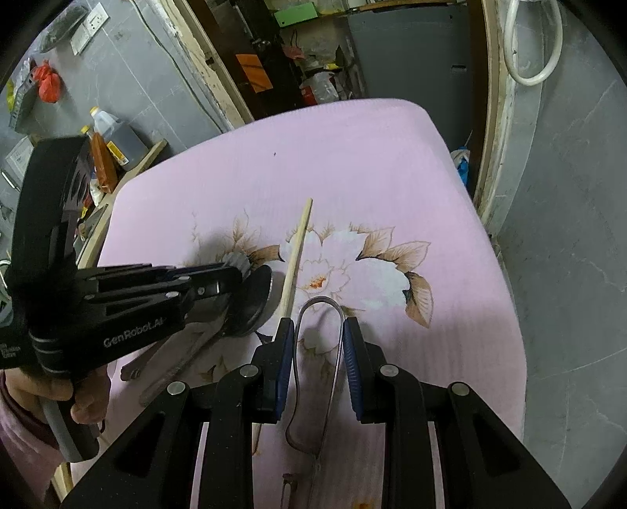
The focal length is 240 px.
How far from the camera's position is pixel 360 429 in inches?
3.94

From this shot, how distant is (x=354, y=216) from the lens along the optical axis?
0.563 feet

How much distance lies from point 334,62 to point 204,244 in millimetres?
1649

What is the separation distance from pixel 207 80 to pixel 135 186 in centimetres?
34.6

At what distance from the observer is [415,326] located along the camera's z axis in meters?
0.119

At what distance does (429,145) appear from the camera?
177mm

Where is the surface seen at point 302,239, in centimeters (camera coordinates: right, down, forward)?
(-0.9, -1.9, 17.9)

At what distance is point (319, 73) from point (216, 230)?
149.0 cm

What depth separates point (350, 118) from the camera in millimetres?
227

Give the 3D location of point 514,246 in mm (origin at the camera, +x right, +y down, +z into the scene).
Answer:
(751, -68, 676)

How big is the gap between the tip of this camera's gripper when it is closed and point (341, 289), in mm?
32

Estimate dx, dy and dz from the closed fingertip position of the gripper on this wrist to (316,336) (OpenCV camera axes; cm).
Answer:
(0.0, 0.6, 0.8)

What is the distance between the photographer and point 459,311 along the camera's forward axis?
0.113 m

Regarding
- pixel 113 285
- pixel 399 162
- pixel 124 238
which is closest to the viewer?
pixel 113 285

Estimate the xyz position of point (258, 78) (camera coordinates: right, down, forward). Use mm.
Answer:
(-302, -995, 975)

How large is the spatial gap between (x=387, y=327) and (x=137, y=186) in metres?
0.404

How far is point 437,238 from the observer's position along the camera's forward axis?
0.138 meters

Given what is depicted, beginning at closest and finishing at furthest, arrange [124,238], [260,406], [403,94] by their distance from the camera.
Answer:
[260,406]
[124,238]
[403,94]

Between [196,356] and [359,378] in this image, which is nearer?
[359,378]

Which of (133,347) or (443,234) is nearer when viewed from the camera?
(133,347)

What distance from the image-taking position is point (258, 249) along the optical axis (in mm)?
190

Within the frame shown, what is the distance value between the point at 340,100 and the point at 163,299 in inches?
60.56

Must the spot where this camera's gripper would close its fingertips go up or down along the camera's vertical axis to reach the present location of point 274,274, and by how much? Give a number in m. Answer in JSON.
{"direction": "up", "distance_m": 0.029}

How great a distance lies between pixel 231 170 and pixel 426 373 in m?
0.270

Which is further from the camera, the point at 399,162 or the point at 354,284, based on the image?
the point at 399,162

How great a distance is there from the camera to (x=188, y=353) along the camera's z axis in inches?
6.25

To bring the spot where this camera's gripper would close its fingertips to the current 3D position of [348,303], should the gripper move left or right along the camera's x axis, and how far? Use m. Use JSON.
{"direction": "right", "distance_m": 0.019}
